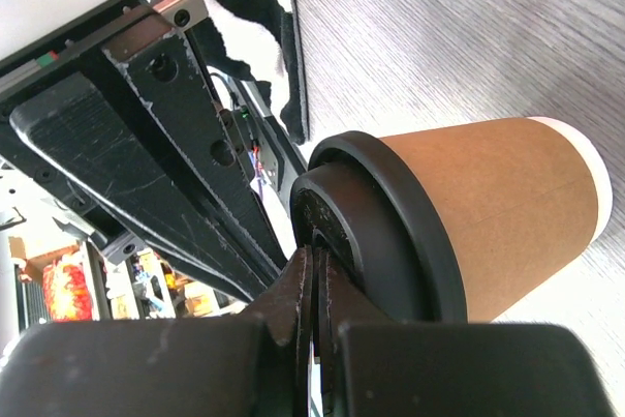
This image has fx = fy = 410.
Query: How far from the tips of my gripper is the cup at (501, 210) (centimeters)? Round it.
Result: approx 6 cm
